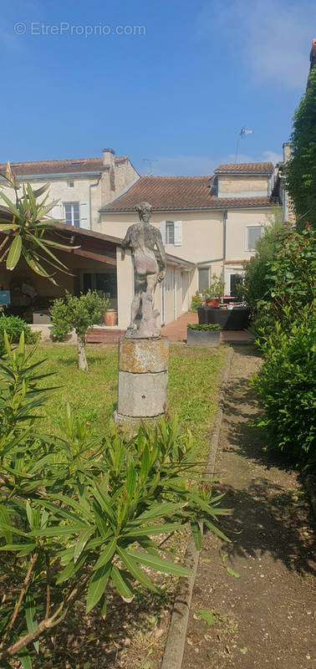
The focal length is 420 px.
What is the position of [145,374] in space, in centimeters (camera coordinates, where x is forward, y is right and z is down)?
(575, -18, 54)

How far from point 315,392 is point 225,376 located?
4.97 m

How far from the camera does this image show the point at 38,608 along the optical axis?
1.47 metres

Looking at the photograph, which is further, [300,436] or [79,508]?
[300,436]

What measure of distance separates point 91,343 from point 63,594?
1316 centimetres

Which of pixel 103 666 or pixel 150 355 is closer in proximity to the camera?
pixel 103 666

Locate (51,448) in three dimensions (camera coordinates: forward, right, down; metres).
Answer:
(1.94, -0.49, 0.52)

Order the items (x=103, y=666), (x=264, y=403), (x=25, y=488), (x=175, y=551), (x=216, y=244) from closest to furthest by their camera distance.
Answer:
(x=25, y=488) → (x=103, y=666) → (x=175, y=551) → (x=264, y=403) → (x=216, y=244)

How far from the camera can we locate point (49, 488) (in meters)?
1.70

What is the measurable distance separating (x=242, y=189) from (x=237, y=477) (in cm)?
2313

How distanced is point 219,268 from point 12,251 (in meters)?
23.7

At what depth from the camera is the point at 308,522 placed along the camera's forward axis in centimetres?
388

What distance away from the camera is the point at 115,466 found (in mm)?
1524

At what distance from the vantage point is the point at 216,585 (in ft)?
10.2

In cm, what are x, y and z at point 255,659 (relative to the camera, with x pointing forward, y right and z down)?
(250, 58, 193)

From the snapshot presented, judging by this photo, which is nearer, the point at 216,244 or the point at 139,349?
the point at 139,349

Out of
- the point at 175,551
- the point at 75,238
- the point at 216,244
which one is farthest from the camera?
the point at 216,244

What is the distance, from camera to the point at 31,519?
1320 mm

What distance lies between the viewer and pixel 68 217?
1033 inches

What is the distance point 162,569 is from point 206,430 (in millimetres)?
4990

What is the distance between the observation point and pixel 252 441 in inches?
230

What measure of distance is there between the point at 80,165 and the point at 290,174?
18.0 meters

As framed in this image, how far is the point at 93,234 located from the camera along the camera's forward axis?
14.7 m
